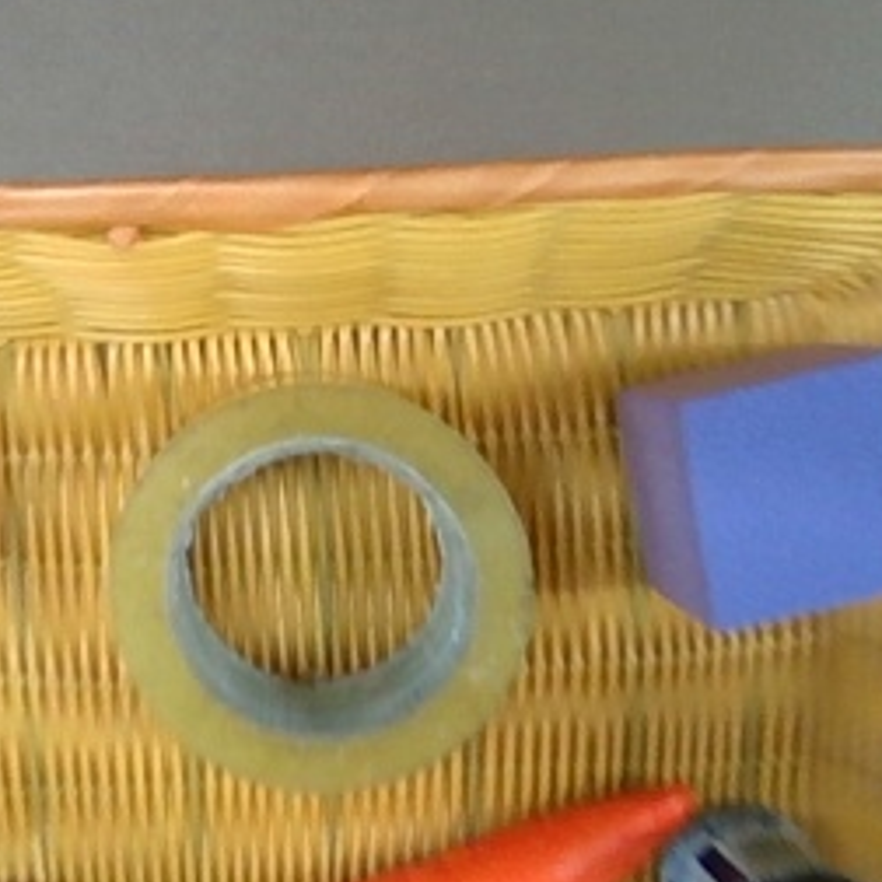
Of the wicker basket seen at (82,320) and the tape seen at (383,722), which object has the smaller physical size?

The tape

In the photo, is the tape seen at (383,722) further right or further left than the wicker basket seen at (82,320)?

Right

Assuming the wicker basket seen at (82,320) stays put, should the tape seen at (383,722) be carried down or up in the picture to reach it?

Up

